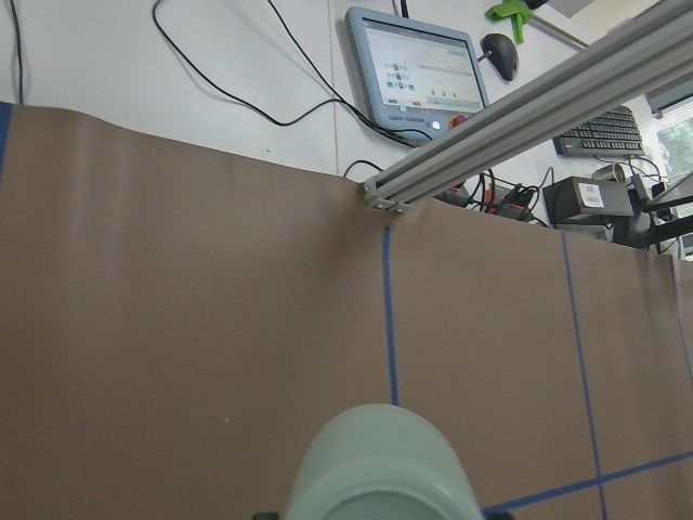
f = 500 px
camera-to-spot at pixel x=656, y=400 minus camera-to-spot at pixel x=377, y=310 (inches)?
~12.9 inches
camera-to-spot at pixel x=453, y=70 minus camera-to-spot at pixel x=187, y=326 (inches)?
~18.2 inches
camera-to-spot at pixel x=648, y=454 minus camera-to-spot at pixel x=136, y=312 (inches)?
~16.6 inches
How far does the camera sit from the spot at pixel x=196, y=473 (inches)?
~16.9 inches
